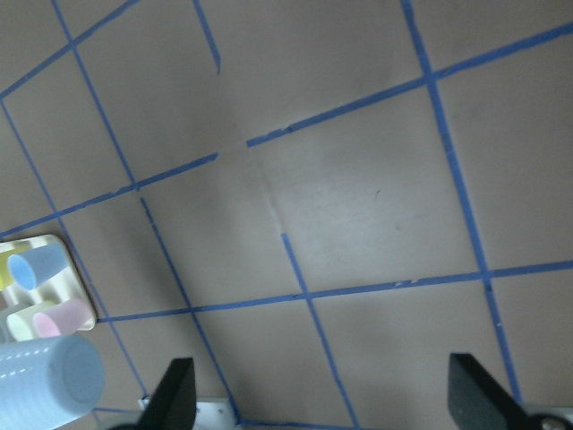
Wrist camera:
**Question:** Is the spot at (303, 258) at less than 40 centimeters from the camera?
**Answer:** Nope

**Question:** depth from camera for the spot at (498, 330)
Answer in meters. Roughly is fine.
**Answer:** From the viewpoint of this photo, the spot at (498, 330) is 0.51 meters away.

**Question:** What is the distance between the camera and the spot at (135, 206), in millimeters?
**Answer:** The z-distance from the camera to the spot at (135, 206) is 706 millimeters.

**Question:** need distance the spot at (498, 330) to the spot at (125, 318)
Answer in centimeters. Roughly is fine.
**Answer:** As the crow flies, the spot at (498, 330) to the spot at (125, 318) is 67 centimeters.

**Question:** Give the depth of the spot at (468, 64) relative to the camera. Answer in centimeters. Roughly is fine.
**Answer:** The depth of the spot at (468, 64) is 42 centimeters.

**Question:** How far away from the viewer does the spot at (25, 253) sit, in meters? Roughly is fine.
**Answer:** Looking through the camera, the spot at (25, 253) is about 0.78 meters away.

